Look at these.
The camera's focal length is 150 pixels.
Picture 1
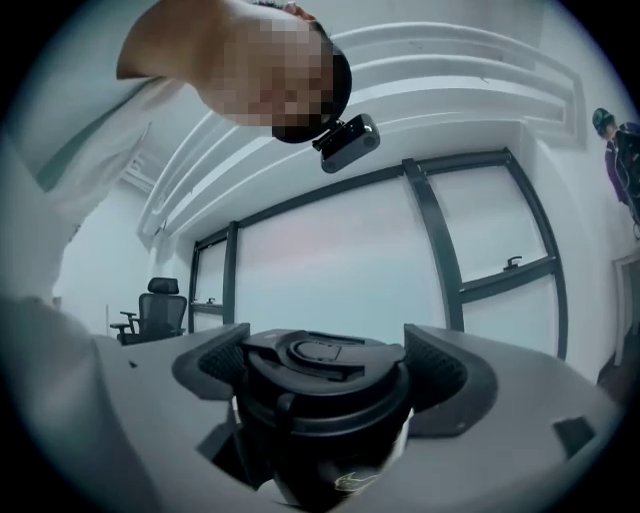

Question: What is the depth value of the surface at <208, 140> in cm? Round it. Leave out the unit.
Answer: 79

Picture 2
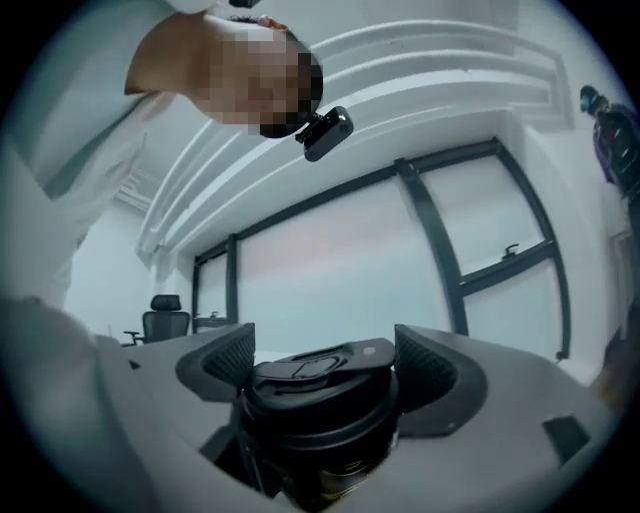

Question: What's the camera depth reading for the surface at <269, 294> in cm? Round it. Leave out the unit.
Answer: 120

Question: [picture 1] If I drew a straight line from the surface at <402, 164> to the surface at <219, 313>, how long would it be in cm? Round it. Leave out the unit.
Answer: 211

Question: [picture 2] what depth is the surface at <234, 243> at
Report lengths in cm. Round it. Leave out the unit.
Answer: 149

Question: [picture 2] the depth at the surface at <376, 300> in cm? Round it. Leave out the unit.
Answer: 87

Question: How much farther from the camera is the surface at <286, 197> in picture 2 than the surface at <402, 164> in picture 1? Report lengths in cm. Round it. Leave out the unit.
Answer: 25

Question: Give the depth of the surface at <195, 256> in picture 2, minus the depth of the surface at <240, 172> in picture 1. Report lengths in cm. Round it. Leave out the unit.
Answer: 65

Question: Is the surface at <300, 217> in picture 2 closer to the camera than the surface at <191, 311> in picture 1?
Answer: Yes

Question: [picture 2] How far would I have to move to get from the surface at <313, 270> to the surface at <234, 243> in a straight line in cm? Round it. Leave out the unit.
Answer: 100

